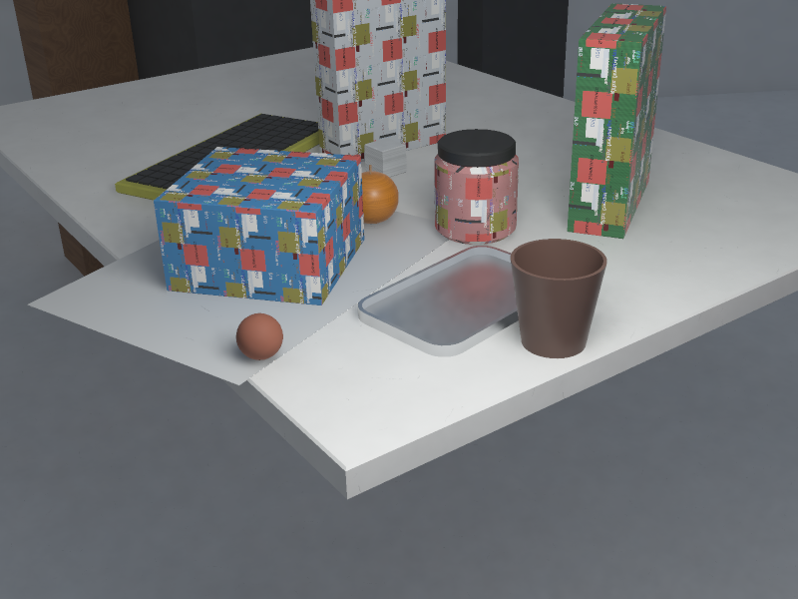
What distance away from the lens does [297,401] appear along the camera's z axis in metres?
0.790

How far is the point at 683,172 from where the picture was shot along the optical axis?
47.82 inches

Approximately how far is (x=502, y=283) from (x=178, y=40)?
175.8 cm

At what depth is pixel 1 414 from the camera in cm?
228.0

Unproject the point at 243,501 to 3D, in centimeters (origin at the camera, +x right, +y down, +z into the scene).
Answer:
(-31.1, 40.6, 198.7)

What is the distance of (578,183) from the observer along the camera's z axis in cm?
103.7

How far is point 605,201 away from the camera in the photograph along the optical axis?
1034 mm

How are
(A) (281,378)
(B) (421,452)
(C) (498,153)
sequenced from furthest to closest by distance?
(C) (498,153)
(A) (281,378)
(B) (421,452)

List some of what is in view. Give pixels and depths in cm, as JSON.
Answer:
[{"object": "box", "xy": [614, 118], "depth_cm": 99.2}, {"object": "jar", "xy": [476, 186], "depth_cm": 100.5}]

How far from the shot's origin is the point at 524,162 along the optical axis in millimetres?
1259

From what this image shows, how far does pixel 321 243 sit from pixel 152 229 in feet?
0.913

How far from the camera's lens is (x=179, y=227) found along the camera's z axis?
927mm

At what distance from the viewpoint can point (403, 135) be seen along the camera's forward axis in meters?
1.294

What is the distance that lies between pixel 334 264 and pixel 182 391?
58.39 inches

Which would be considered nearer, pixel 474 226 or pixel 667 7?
pixel 474 226

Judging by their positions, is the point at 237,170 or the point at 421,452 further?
the point at 237,170

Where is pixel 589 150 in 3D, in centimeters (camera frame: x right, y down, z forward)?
(19.5, -15.3, 101.6)

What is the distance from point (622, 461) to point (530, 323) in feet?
4.370
